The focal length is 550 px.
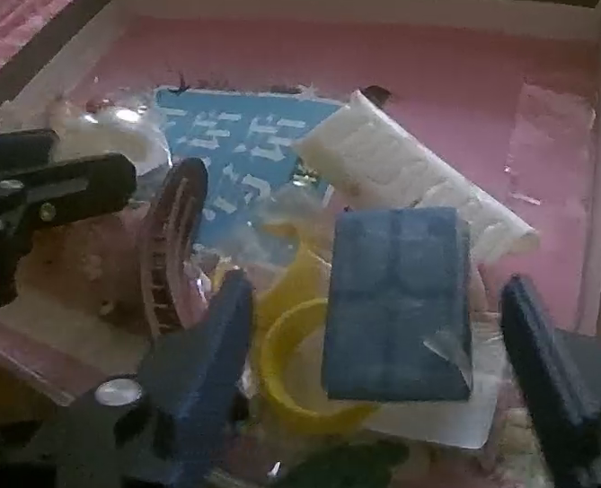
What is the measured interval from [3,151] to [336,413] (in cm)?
15.1

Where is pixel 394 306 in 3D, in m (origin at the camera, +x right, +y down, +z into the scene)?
(0.019, 0.013, 0.114)

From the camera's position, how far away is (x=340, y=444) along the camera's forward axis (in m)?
0.151

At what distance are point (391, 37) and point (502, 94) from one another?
68mm

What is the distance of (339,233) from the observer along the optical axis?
0.125 metres

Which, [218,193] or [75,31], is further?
[75,31]

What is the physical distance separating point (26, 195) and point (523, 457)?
14.9cm

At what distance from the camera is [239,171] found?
8.75 inches

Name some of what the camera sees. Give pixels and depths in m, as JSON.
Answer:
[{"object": "blue rectangular block", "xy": [396, 304], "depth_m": 0.114}, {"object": "brown curved hair clip", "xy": [170, 250], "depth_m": 0.175}, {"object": "white ribbed clip", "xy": [418, 178], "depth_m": 0.151}]

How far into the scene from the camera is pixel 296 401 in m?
0.137

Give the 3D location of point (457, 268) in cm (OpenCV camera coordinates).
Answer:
(3.3, 0.6, 11.4)

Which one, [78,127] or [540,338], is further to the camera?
[78,127]

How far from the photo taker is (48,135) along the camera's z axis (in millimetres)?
189

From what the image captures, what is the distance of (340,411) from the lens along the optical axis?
0.131 meters

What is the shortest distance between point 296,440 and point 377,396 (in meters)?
0.036

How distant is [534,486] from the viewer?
0.422 ft

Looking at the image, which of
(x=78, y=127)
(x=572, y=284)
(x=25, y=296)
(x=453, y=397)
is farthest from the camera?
(x=25, y=296)

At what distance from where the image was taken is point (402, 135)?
6.33 inches
